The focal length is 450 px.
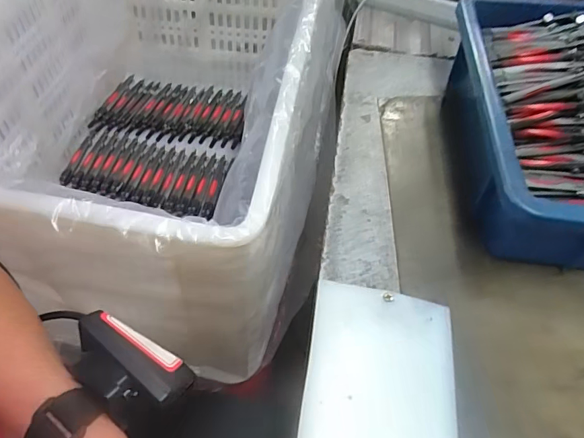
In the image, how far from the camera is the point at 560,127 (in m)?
0.41

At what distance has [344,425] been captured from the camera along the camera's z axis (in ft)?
0.93

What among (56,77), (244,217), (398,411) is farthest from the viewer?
(56,77)

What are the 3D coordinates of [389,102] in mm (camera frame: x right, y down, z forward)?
(98, -122, 487)

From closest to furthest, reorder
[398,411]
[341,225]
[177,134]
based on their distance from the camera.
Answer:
1. [398,411]
2. [341,225]
3. [177,134]

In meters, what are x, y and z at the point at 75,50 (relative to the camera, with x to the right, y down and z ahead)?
(-0.288, -0.223, 0.562)

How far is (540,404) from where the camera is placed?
0.31 m

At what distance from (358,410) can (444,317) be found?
3.70 inches

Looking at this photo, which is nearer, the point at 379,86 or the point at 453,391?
the point at 453,391

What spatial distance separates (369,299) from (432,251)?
7.5 centimetres

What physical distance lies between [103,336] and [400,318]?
7.92 inches

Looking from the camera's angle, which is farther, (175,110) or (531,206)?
(175,110)

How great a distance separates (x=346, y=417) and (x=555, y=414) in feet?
0.44

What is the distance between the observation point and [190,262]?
28.3 centimetres

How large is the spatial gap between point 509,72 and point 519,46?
3.7 centimetres

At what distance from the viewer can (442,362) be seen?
0.32 metres

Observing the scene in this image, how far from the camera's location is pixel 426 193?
0.41m

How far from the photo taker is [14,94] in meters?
0.48

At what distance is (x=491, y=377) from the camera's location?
31.9cm

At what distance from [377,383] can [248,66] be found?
1.740 ft

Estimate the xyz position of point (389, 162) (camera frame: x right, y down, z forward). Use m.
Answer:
(0.087, -0.053, 0.433)

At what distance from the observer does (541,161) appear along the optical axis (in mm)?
418

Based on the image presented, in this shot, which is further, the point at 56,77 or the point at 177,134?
the point at 177,134
